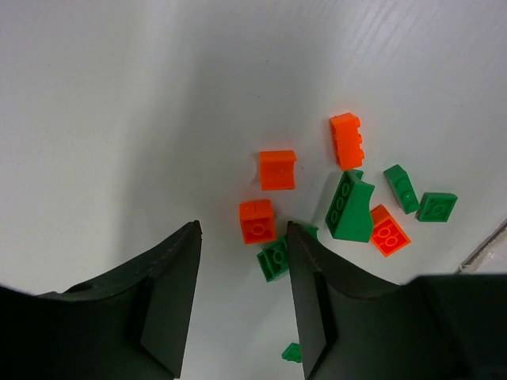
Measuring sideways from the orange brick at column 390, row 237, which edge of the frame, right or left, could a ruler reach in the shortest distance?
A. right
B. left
A
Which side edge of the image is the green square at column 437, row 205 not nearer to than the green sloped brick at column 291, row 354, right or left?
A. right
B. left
B
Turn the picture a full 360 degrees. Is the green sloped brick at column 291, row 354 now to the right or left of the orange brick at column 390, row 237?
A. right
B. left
B
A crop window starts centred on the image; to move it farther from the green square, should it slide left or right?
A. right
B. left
B
